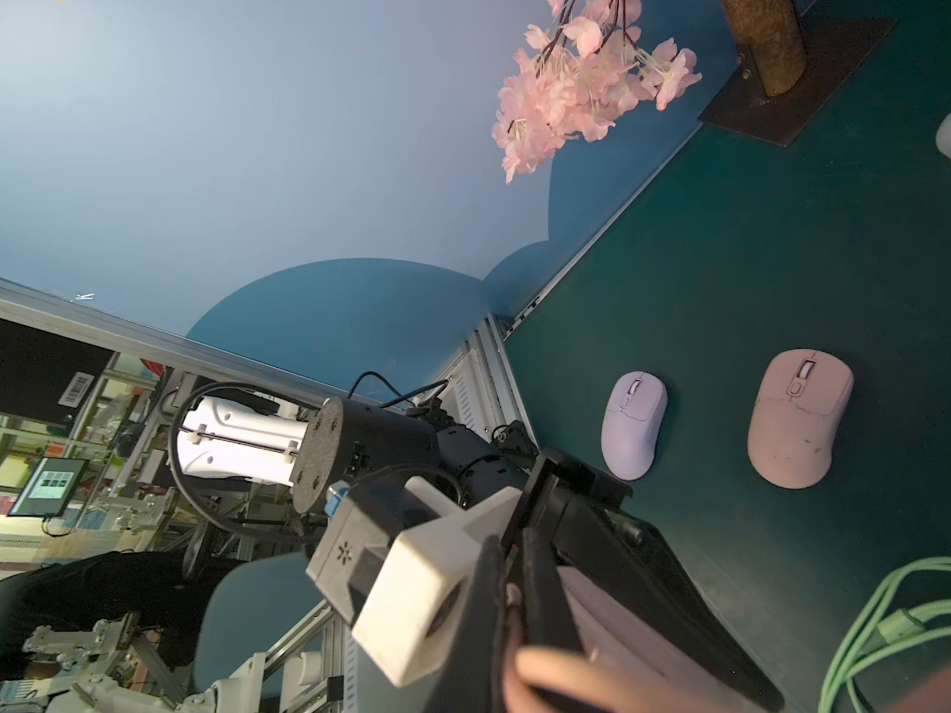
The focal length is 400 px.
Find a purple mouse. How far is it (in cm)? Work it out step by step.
Position in the image: (635, 422)
Edges: (603, 418), (658, 431)
Apparent span = √((658 - 603)² + (431 - 418)²) = 57 px
Actual span ≈ 5.8 cm
Depth = focal length · actual span / apparent span = 400 · 5.8 / 57 = 40.7 cm
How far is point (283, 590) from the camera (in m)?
1.362
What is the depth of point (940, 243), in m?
0.326
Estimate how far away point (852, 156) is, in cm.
39.8
